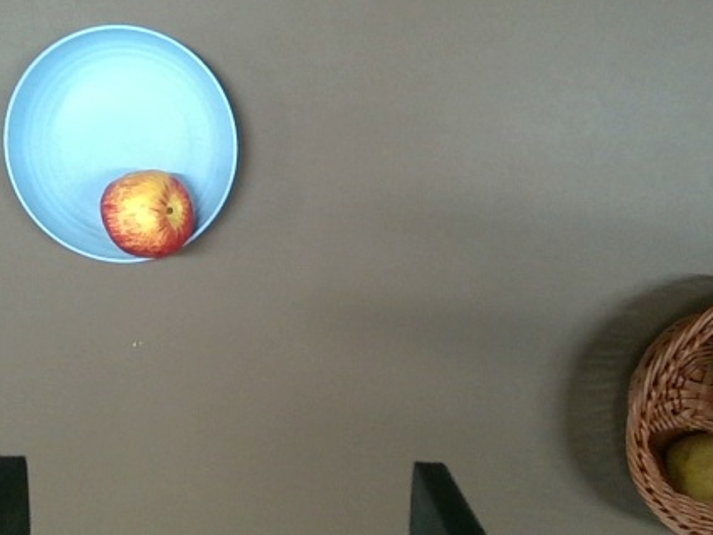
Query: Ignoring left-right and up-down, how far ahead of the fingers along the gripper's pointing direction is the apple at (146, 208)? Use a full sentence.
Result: The forward distance from the fingertips along the approach axis to the apple at (146, 208) is 367 millimetres.
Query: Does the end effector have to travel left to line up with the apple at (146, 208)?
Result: Yes
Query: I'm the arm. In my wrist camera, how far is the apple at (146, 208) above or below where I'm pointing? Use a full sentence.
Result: To line the gripper up with the apple at (146, 208) in its own frame, it must move 67 millimetres up.
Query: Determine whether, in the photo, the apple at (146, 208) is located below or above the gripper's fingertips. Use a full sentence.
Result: In the photo, the apple at (146, 208) is above the gripper's fingertips.
